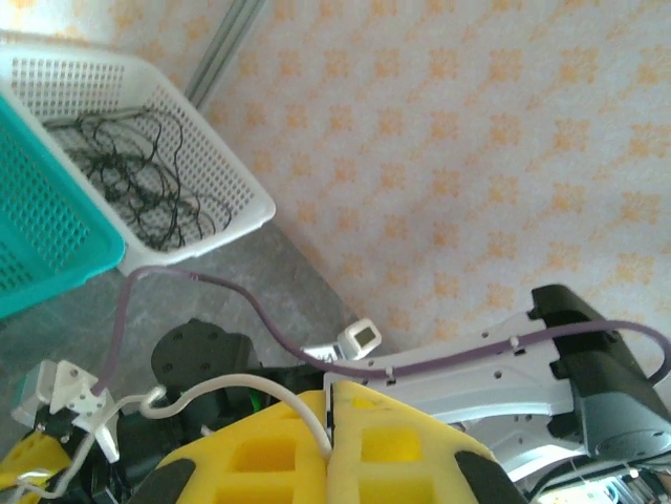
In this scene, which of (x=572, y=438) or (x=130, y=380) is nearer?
(x=572, y=438)

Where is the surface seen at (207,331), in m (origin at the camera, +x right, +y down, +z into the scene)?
(-0.094, 0.060, 0.315)

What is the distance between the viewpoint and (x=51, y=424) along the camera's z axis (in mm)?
273

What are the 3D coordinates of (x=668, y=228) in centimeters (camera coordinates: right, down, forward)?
(48.2, -3.5, 58.2)

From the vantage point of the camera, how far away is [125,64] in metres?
0.64

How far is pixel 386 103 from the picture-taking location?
2.312ft

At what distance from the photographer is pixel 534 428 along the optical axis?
0.32 meters

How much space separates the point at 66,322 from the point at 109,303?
0.05 metres

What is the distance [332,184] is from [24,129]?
0.49 metres

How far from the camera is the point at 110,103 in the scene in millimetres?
667

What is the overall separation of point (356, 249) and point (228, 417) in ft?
1.78

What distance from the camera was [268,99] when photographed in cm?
80.4

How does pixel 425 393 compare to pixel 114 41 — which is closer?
pixel 425 393

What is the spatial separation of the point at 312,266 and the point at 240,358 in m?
0.51

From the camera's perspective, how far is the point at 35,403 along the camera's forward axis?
0.27 meters

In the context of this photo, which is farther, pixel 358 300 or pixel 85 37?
pixel 358 300

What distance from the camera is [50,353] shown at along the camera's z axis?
0.43 m

